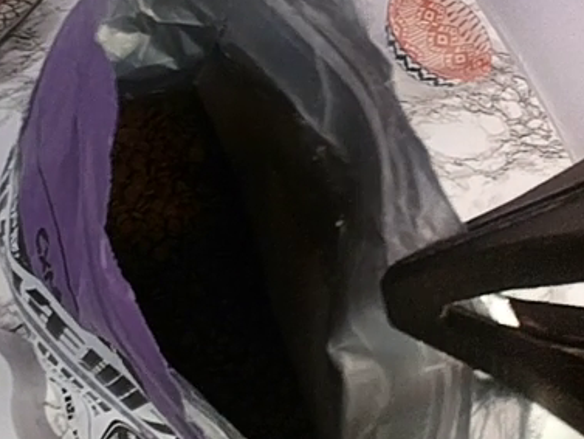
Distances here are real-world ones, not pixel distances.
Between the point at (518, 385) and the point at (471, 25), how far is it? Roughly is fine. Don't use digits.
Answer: Forty-eight centimetres.
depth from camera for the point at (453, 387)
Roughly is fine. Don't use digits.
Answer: Thirteen centimetres.
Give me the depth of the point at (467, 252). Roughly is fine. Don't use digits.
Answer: Eleven centimetres.
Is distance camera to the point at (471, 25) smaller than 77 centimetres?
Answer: Yes.
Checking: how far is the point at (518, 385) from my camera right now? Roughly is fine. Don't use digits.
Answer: Eleven centimetres.
